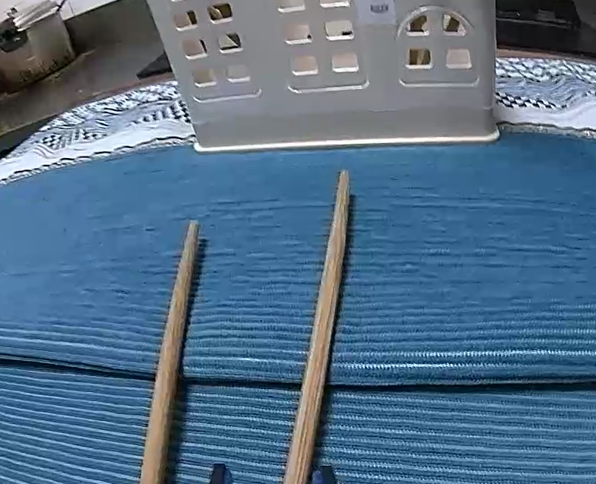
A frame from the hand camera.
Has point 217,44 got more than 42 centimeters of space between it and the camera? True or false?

false

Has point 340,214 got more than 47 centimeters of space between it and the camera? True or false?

false

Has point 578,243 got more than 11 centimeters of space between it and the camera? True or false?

true

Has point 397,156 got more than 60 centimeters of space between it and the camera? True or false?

false

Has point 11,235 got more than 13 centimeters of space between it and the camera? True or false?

true

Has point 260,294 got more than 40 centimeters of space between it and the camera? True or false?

false

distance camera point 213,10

23.9 centimeters

